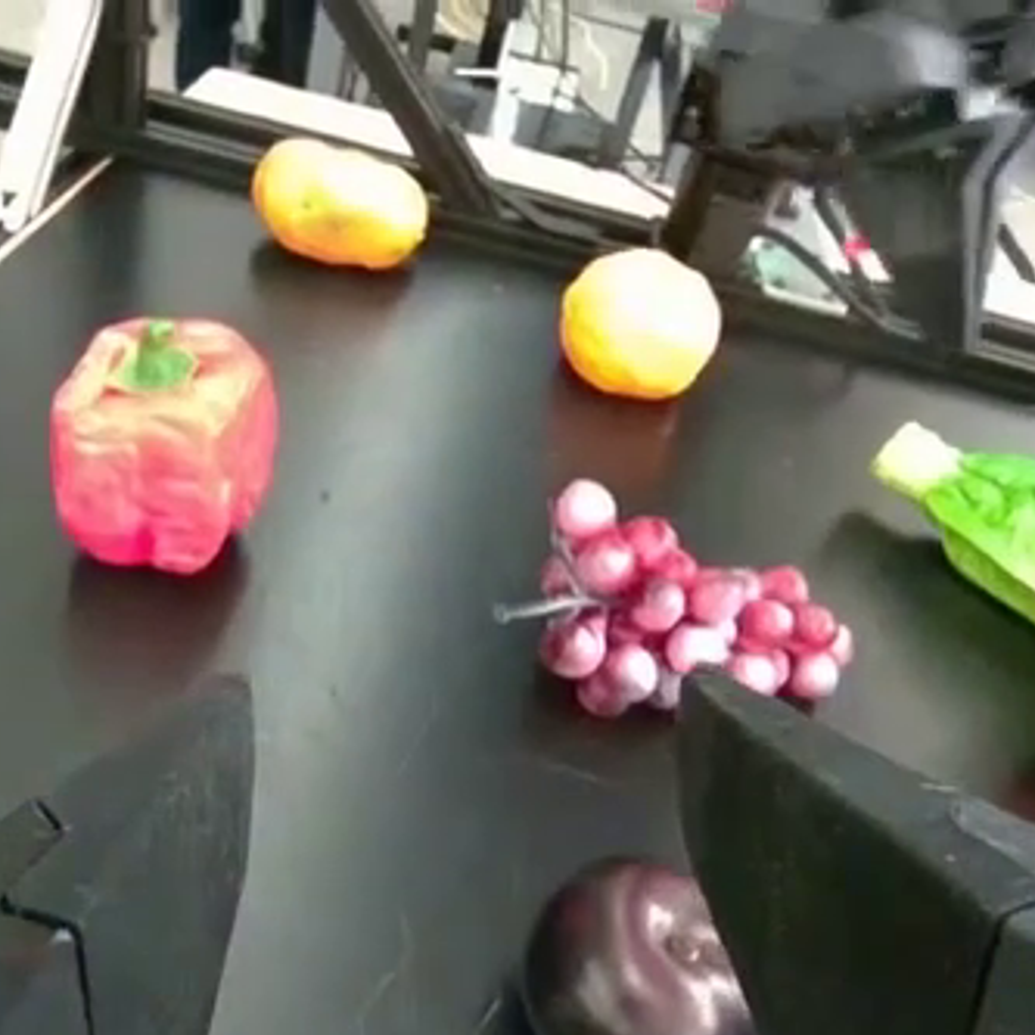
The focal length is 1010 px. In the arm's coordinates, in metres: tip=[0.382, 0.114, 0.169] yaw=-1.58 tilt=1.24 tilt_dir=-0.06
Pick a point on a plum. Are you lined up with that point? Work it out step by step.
Plum: pixel (641, 971)
Going straight down, the gripper lands: below the picture
Offset right in the picture ≈ 0.069 m
Offset up in the picture ≈ 0.044 m
Picture right, in the arm's axes = (cos(yaw), sin(yaw)) = (cos(-1.58), sin(-1.58)) = (-0.009, -1.000)
Picture up, in the arm's axes = (-sin(yaw), cos(yaw)) = (1.000, -0.009)
Move = offset right × picture right + offset up × picture up = 0.069 × (-0.009, -1.000) + 0.044 × (1.000, -0.009) = (0.043, -0.069) m
New position = tip + move = (0.382, 0.114) + (0.043, -0.069) = (0.425, 0.045) m
Distance to move = √(0.043² + (-0.069)²) = 0.081 m
Lined up (within 0.02 m)? 0.081 ≥ 0.02, so no
